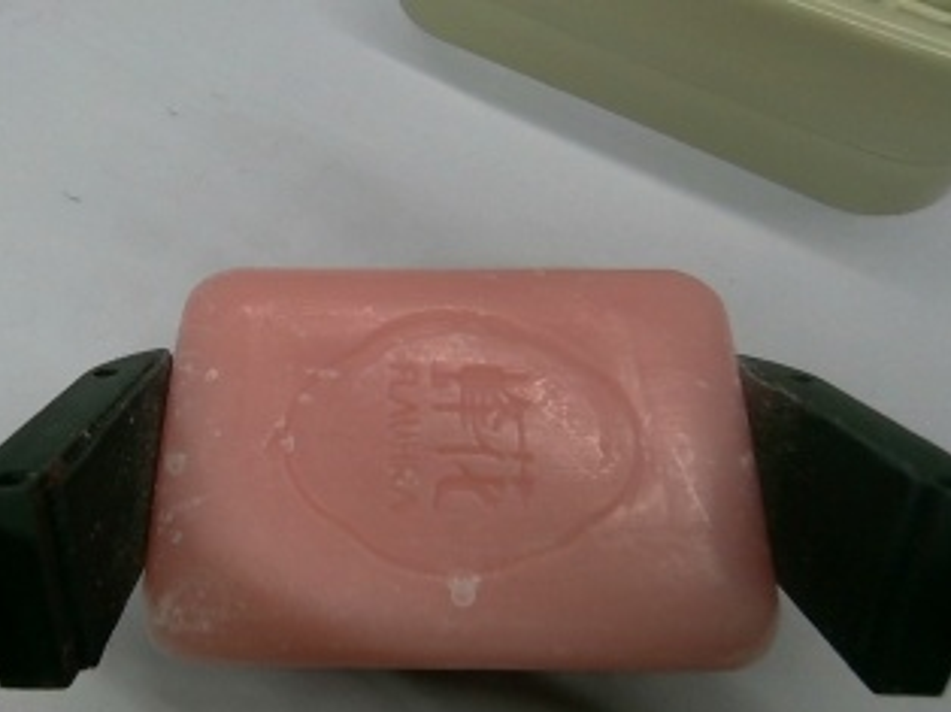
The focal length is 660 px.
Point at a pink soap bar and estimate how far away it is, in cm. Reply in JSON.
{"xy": [455, 492], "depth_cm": 7.6}
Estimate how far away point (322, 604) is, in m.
0.073
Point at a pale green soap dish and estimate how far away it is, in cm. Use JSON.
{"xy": [852, 98], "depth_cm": 10.8}
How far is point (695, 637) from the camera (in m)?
0.071
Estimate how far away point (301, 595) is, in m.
0.073
